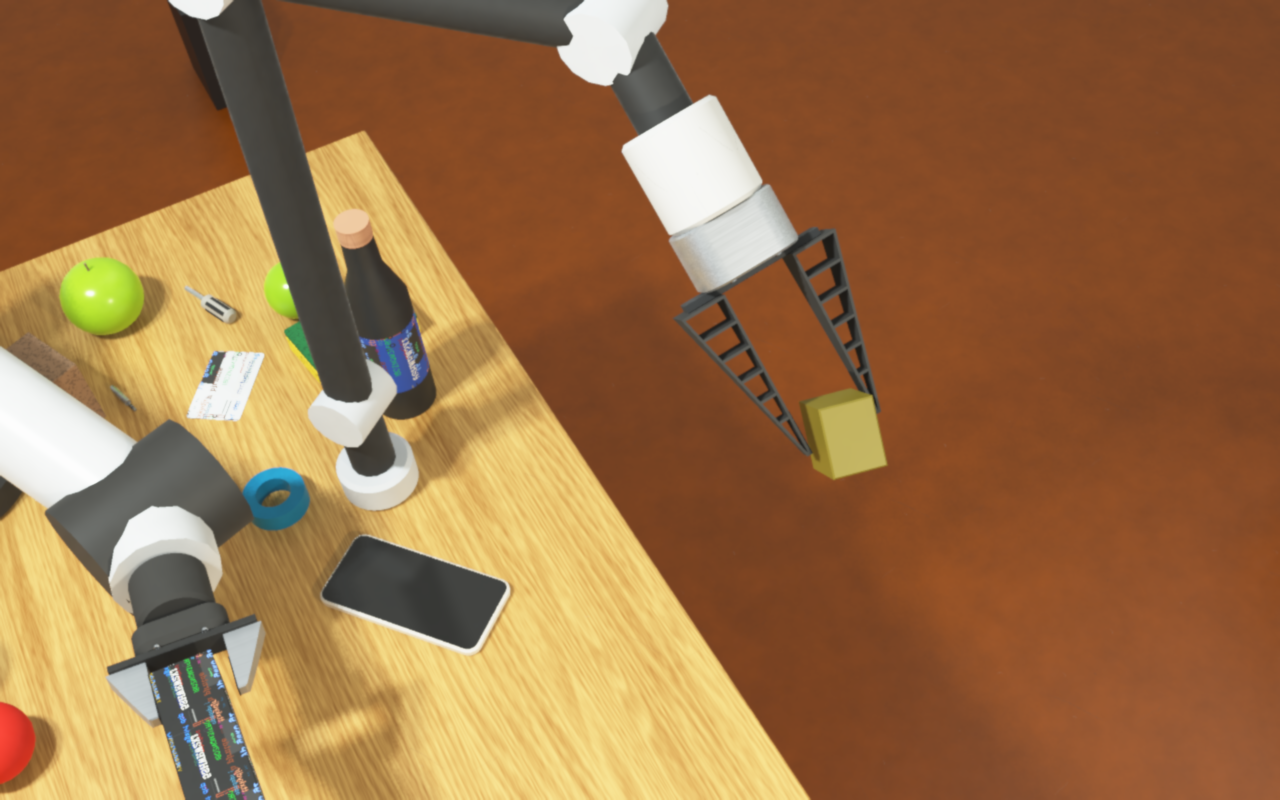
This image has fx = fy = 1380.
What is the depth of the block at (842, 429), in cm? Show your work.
Real size ≈ 5.6 cm
Opposite edges: (834, 392), (852, 474)
Size in the image = √((852 - 834)² + (474 - 392)²) = 84 px
Distance from the camera = focal length × real size / size in the image = 1380 × 5.6 / 84 = 92.0 cm
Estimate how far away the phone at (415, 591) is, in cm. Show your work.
Real size ≈ 7.4 cm
Opposite edges: (401, 632), (428, 555)
Size in the image = √((428 - 401)² + (632 - 555)²) = 82 px
Distance from the camera = focal length × real size / size in the image = 1380 × 7.4 / 82 = 124.5 cm
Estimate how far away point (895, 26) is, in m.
2.90
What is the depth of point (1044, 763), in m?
1.86
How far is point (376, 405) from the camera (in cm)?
117.2
